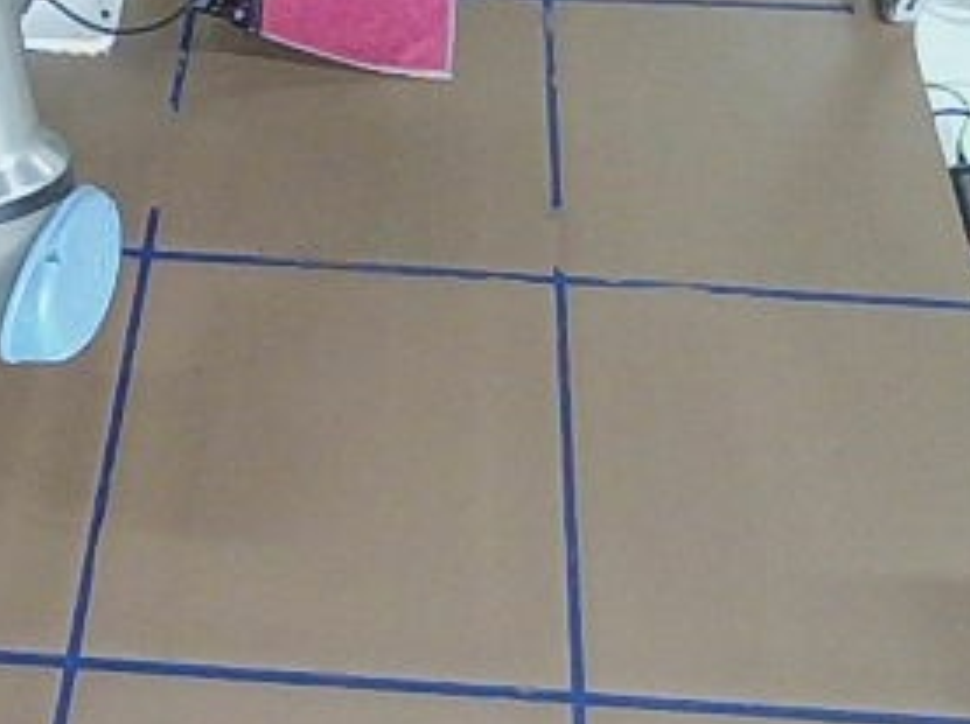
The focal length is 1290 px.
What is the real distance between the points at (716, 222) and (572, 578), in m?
0.42
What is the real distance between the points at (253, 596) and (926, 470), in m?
0.59
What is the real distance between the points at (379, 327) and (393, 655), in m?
0.31
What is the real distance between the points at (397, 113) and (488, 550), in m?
0.50
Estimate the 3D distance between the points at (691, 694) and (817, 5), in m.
0.83
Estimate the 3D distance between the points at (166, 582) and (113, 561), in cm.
4.8
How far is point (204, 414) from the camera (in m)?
1.15
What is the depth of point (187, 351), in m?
1.19
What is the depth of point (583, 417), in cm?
114.8
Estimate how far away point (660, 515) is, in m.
1.09
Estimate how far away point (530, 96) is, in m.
1.38
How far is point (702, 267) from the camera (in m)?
1.24
